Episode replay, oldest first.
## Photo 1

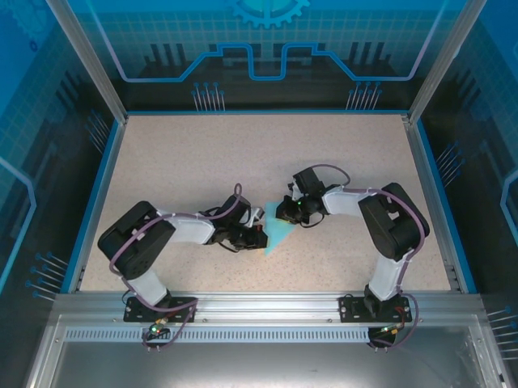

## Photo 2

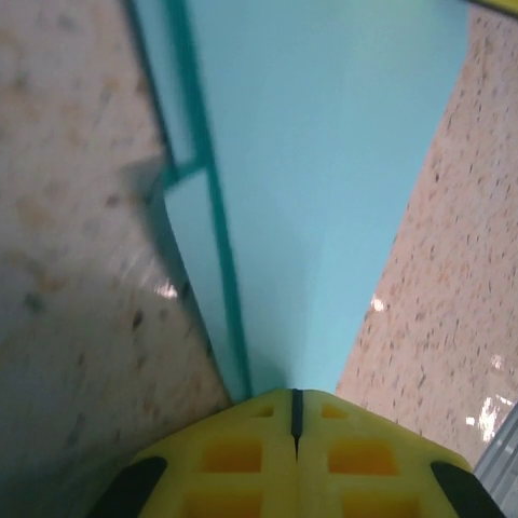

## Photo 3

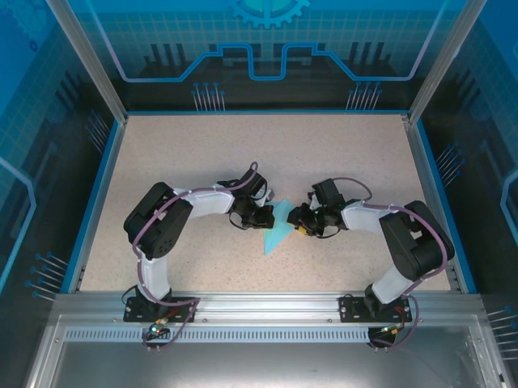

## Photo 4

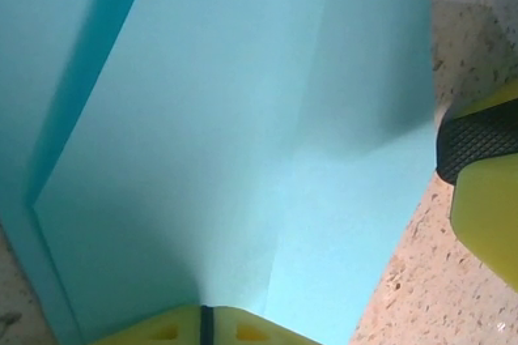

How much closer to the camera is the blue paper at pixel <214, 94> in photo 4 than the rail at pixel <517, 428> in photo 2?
18.7cm
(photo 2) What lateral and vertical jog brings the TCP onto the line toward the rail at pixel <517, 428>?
14.2cm right, 14.8cm down
